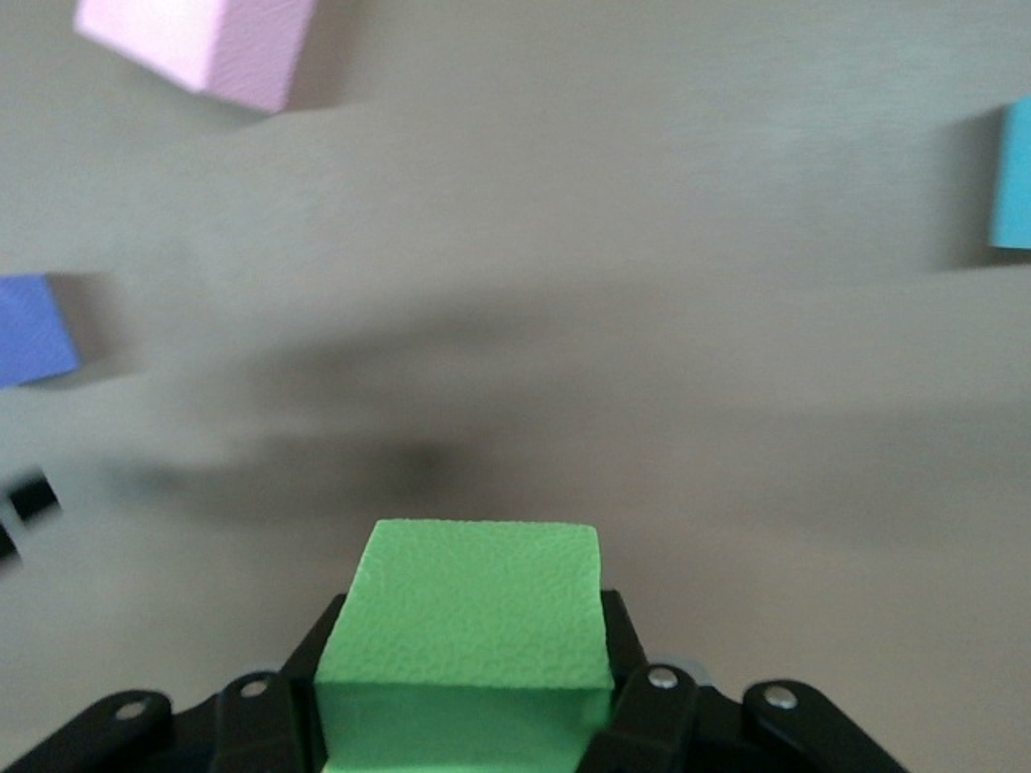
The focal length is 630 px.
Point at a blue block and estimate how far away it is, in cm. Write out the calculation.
Position in the image: (37, 347)
Opposite edges: (20, 275), (40, 378)
Apparent size = √((40 - 20)² + (378 - 275)²) = 105 px
True size ≈ 6.5 cm
Depth = focal length × true size / apparent size = 630 × 6.5 / 105 = 39.0 cm
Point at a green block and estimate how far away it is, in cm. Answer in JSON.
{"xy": [463, 664], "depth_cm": 11.4}
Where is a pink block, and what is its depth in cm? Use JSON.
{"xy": [227, 49], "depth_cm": 26.7}
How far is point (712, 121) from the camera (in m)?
0.280
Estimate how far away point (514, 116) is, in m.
0.297
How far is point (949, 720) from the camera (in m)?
0.328
